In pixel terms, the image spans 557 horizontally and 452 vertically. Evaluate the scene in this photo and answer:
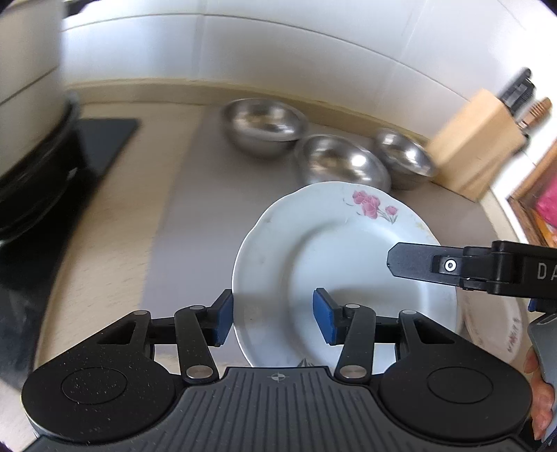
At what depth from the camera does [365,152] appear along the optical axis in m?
0.304

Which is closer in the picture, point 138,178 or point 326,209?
point 326,209

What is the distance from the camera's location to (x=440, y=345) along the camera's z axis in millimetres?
66

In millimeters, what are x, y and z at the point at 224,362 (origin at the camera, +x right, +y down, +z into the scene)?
(-42, 95, 181)

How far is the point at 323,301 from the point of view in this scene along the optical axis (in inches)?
5.00

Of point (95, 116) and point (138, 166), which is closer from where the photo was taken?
point (138, 166)

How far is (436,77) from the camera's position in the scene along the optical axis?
340 mm

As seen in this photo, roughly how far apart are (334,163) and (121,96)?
36.3cm

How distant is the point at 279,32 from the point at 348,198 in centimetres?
29.7

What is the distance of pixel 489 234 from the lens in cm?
38.9

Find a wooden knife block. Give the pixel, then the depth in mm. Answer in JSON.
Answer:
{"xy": [477, 146], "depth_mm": 336}

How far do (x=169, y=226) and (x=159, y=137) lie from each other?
0.155 m

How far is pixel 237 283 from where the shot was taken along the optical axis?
0.145m

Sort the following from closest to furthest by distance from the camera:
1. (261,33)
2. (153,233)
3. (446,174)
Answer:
1. (153,233)
2. (261,33)
3. (446,174)

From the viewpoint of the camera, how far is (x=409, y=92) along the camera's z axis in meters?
0.374

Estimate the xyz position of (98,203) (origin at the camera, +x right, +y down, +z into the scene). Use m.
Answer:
(-0.196, -0.037, 0.232)

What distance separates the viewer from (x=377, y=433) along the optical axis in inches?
1.54

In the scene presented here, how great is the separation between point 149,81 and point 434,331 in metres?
0.463
